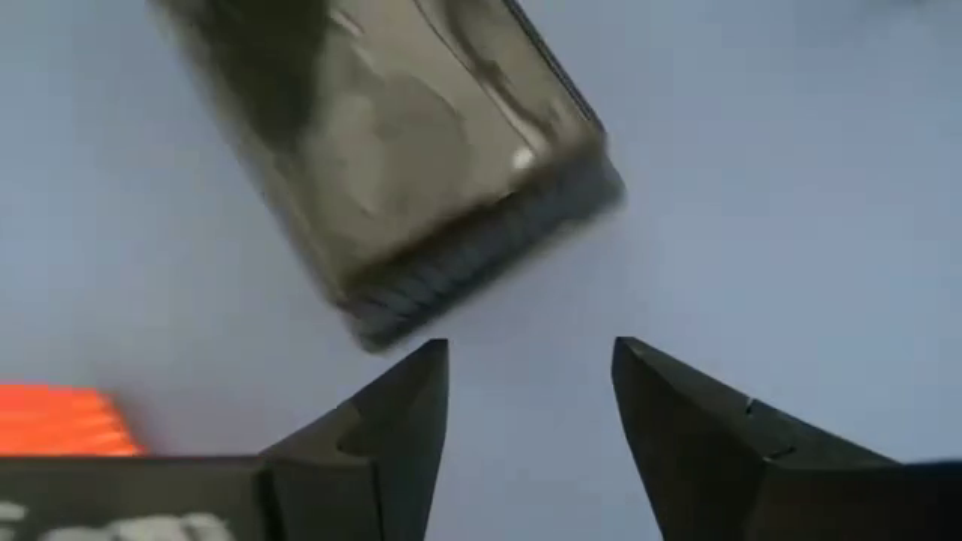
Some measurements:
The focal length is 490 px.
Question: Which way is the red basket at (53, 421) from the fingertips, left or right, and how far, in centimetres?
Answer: Maybe 15.1 cm left.

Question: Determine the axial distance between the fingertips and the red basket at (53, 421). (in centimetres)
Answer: I'd say 3.4 cm.

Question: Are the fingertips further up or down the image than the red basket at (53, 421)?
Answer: In the image, the fingertips appear further up.

